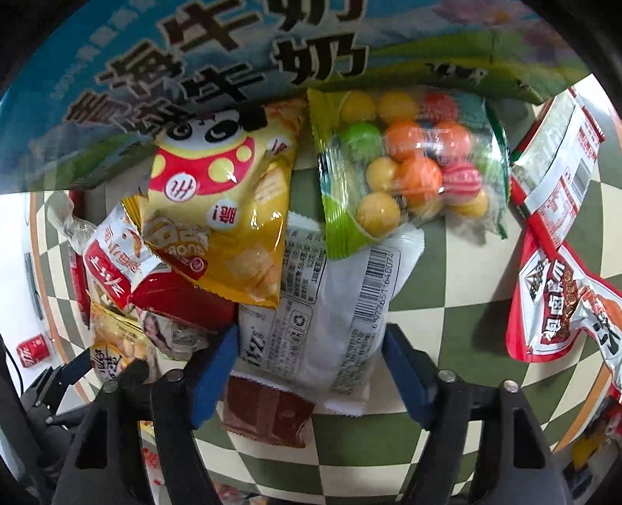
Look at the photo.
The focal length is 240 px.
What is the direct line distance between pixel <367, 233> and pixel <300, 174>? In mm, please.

about 49mm

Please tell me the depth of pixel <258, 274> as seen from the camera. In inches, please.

about 4.0in

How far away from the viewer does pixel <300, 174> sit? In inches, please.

about 4.8in

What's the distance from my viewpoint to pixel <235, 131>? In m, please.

about 0.094m

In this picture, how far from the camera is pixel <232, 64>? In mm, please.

about 69mm

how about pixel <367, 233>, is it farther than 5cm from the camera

yes

